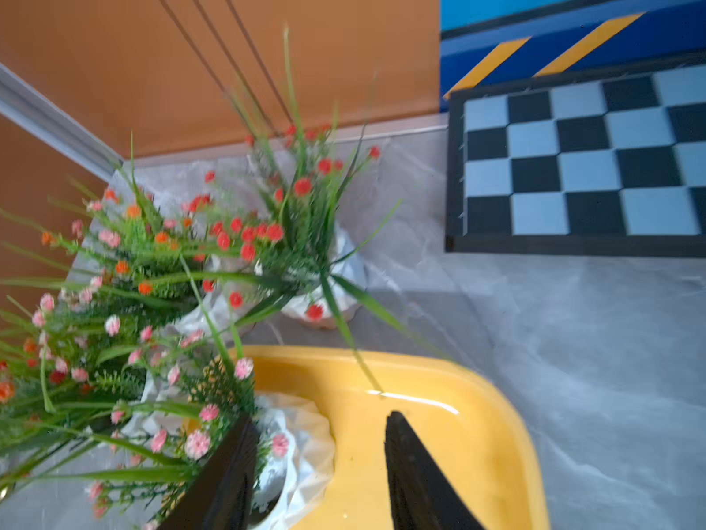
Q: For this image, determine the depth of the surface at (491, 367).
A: 26.1 cm
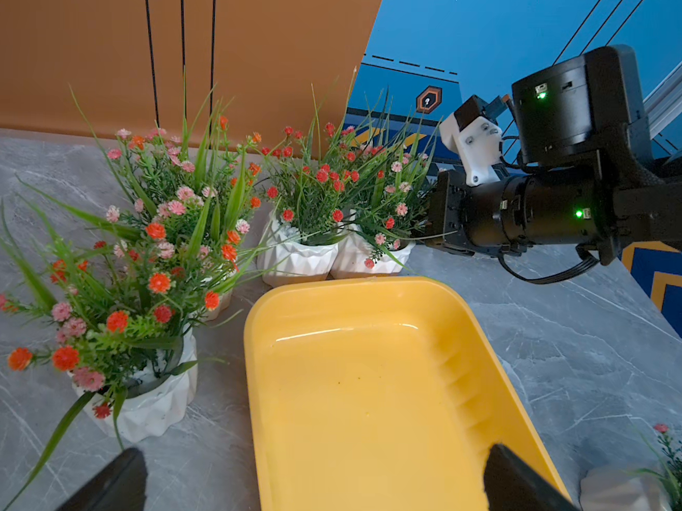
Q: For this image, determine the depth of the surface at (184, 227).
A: 21.8 cm
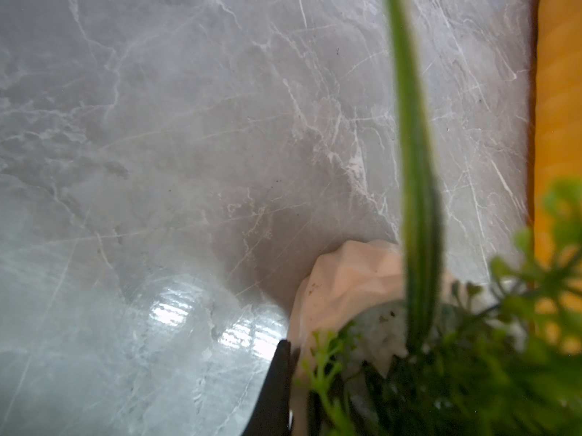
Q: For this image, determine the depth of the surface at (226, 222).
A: 14.9 cm
